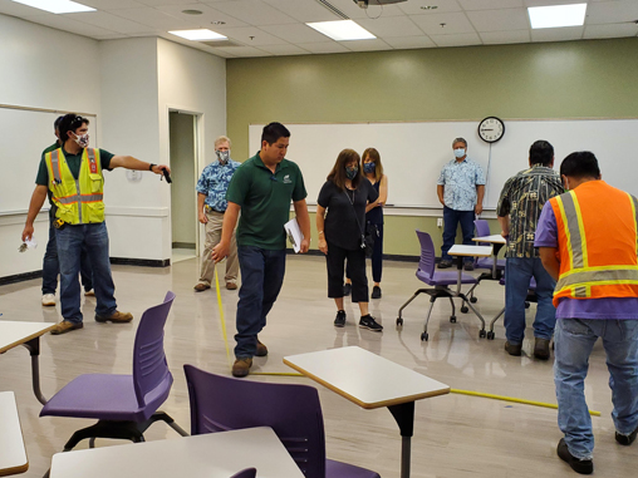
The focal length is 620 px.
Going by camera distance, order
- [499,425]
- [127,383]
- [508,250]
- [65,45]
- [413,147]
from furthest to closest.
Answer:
[413,147] → [65,45] → [508,250] → [499,425] → [127,383]

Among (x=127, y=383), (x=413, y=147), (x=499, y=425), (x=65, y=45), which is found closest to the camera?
(x=127, y=383)

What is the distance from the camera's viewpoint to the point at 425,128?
9.23m

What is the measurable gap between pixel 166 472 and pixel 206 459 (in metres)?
0.12

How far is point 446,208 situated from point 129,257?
4602 mm

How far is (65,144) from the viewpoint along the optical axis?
487 cm

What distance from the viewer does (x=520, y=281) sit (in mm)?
4505

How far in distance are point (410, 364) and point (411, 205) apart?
204 inches

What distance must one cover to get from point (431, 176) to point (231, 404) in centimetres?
777

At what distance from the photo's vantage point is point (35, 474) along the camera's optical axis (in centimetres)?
284

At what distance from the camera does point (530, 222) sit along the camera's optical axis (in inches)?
172

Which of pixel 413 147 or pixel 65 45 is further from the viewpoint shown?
pixel 413 147

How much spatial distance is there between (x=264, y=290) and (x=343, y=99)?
5916 millimetres

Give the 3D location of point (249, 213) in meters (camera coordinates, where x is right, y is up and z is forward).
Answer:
(-0.46, 0.17, 4.10)

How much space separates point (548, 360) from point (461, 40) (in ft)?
17.5

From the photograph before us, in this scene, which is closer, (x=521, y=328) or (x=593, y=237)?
(x=593, y=237)

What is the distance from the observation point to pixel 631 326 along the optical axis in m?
2.88

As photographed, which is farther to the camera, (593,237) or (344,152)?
(344,152)

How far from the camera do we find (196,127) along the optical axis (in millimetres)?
9587

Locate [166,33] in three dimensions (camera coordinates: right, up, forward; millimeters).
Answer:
(-1992, 2688, 8055)

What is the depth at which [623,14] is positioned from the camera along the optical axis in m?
6.98

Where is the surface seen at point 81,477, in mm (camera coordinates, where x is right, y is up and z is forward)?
(-601, -603, 1556)

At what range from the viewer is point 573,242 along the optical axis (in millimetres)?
2869
